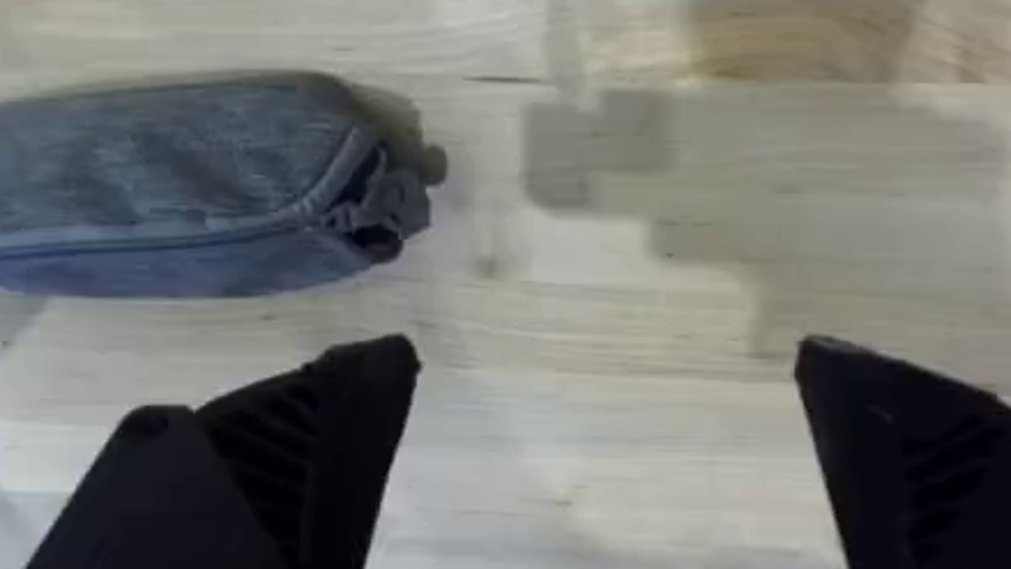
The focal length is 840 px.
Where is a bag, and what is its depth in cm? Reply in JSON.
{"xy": [226, 187], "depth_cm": 30.9}
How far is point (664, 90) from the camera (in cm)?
34.6
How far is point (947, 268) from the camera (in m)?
0.358
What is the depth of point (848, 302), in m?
0.369
